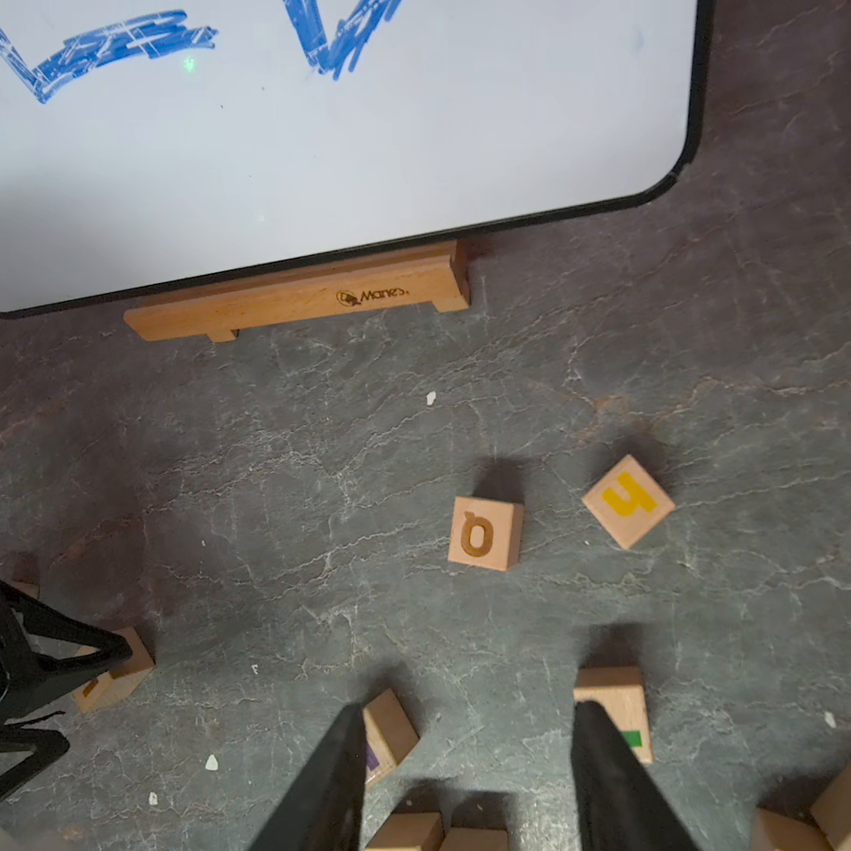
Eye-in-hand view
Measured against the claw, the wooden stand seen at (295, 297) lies left.
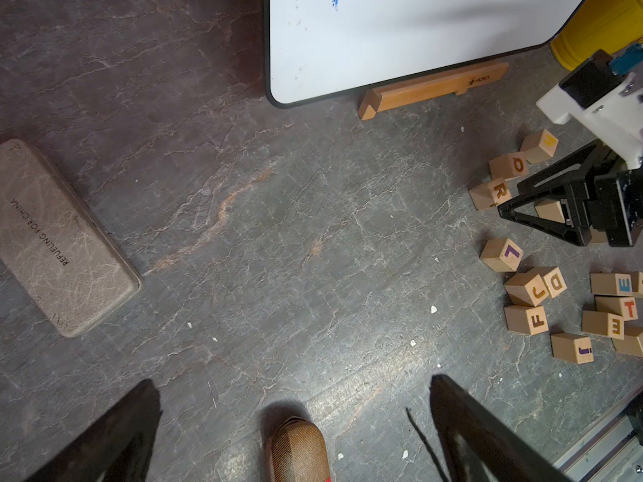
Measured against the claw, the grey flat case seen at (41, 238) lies left.
